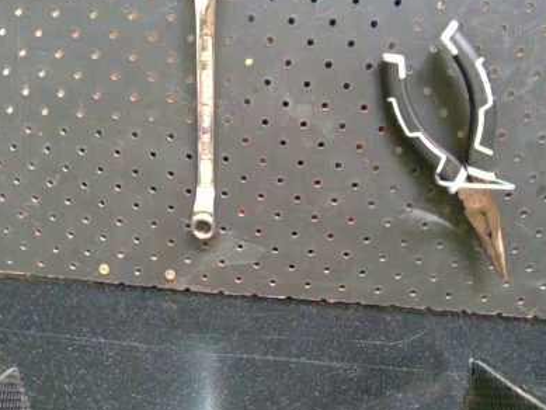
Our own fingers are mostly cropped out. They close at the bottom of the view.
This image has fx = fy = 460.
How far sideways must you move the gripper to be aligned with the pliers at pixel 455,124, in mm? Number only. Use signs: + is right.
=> +130
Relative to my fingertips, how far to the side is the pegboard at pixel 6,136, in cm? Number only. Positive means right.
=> -18.3
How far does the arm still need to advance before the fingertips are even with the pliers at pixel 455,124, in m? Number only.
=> 0.234
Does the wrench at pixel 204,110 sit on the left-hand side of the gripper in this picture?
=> yep
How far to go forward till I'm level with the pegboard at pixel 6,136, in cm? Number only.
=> 24.3
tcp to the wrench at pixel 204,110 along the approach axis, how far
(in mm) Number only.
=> 232
